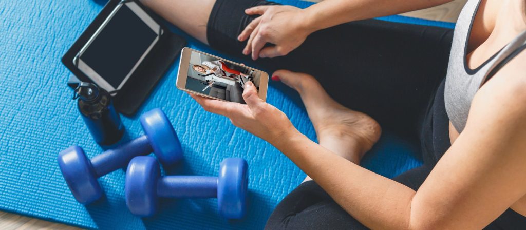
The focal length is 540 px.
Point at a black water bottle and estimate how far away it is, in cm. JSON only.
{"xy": [99, 113], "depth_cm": 87.6}
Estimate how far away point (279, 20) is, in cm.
88.2
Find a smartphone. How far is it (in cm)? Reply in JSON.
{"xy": [218, 76], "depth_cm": 82.5}
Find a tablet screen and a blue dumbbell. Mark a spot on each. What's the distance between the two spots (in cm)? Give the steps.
Tablet screen: at (119, 46), depth ≈ 95.6 cm
Blue dumbbell: at (119, 156), depth ≈ 90.2 cm
Gap in the image plane ≈ 19.0 cm
Depth gap = 95.6 − 90.2 = 5.4 cm
Straight-line distance = √(gap in the image plane² + depth gap²) = √(19.0² + 5.4²) = 19.8 cm
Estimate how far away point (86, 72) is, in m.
0.922
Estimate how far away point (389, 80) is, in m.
0.865
